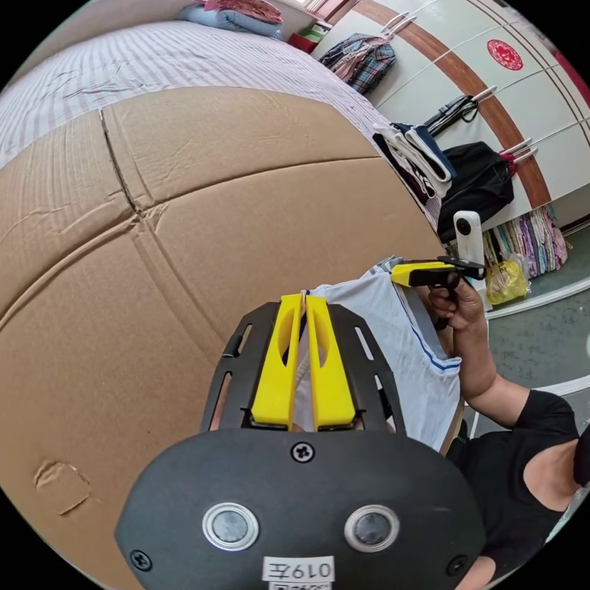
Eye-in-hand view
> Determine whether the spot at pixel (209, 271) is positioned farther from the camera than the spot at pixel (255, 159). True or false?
False
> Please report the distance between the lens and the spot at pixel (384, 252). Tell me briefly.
About 482 millimeters.
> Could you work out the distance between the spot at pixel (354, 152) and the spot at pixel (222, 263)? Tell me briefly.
659 millimeters
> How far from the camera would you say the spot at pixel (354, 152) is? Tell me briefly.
I'd estimate 603 millimeters.
